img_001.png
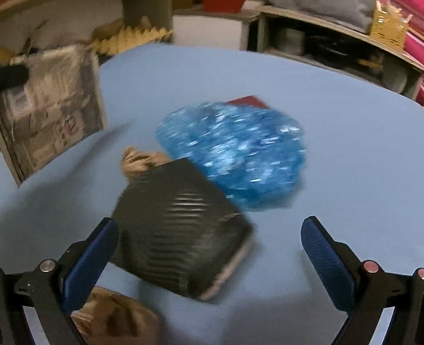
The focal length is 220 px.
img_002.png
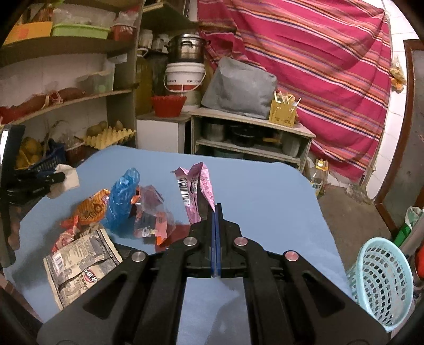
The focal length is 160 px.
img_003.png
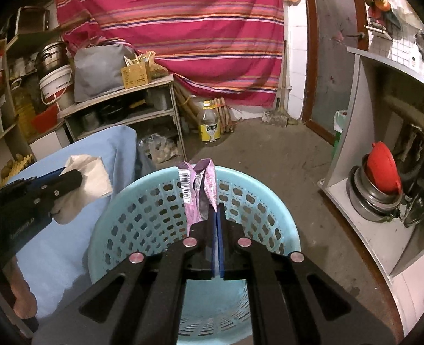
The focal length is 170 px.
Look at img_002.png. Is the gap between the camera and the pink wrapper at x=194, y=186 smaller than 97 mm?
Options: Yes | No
No

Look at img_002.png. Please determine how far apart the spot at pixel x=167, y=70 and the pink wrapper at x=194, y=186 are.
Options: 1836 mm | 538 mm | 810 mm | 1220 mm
1220 mm

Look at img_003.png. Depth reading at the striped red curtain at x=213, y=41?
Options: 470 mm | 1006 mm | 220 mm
1006 mm

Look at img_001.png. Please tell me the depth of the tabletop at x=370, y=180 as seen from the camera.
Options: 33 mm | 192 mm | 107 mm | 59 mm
192 mm

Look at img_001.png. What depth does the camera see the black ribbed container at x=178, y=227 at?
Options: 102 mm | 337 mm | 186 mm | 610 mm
102 mm

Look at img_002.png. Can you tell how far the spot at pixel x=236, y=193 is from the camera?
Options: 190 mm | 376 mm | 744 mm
376 mm

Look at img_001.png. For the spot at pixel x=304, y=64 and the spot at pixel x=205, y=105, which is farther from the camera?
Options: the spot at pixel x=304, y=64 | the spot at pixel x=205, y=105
the spot at pixel x=304, y=64

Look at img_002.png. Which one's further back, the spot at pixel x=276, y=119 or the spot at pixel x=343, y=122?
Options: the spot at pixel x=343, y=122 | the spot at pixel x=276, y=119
the spot at pixel x=343, y=122

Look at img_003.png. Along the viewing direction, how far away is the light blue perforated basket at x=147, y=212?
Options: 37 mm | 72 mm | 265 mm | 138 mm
265 mm

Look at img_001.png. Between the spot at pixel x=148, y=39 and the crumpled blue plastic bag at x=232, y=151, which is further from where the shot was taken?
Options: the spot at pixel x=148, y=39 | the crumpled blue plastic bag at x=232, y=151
the spot at pixel x=148, y=39

